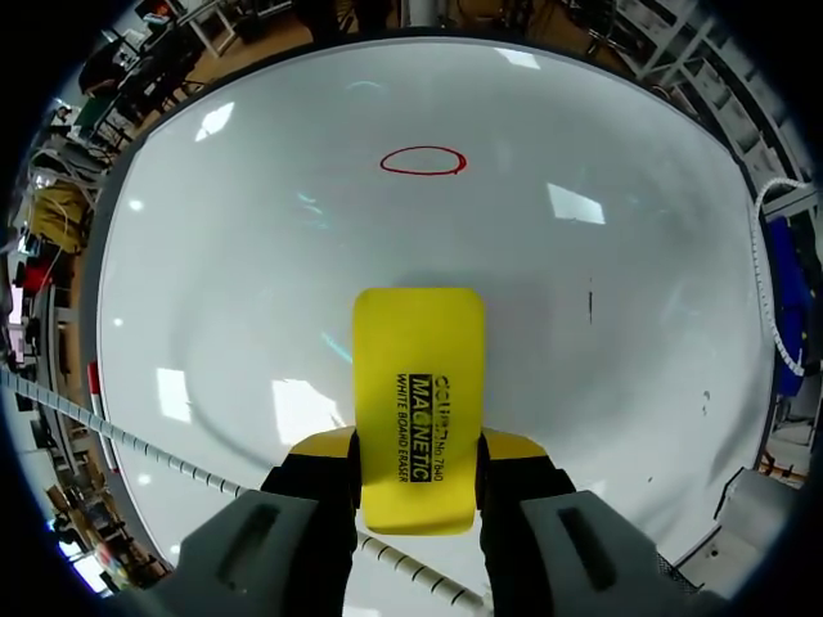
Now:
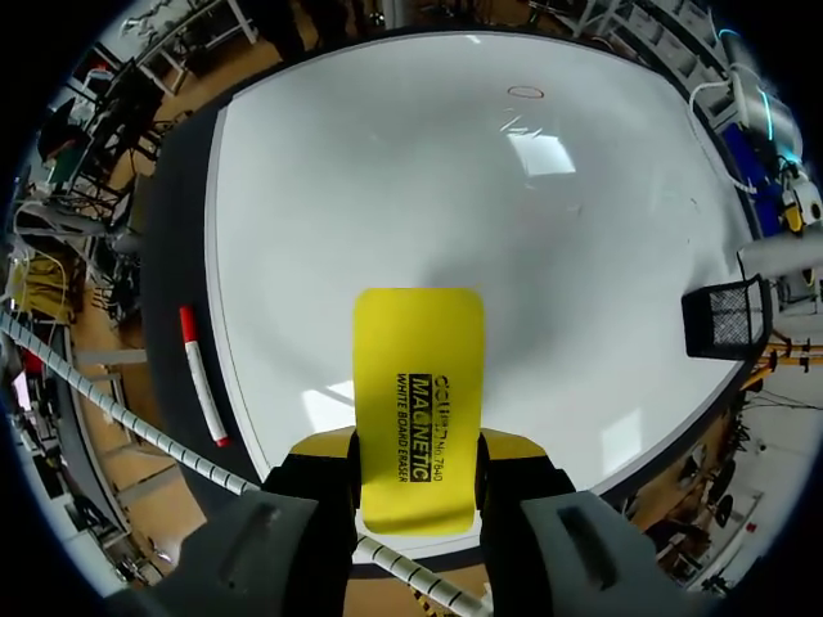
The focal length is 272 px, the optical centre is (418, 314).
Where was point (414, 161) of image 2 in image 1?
[192, 312]
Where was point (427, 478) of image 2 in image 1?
moved
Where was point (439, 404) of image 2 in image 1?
moved
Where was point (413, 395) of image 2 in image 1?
moved
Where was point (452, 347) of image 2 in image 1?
moved
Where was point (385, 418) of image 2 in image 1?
moved
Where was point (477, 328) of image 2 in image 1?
moved
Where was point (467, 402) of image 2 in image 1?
moved
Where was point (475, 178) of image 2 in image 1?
[239, 362]
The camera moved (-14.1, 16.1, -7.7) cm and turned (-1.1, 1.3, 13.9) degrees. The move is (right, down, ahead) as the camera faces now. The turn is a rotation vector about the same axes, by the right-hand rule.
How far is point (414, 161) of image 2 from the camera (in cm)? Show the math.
Match in image 1: (192, 312)
Lens distortion: too large to triangulate
Depth ≈ 20.3 cm
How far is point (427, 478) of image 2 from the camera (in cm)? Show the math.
Match in image 1: it moved, so can't triangulate
Depth ≈ 8.6 cm
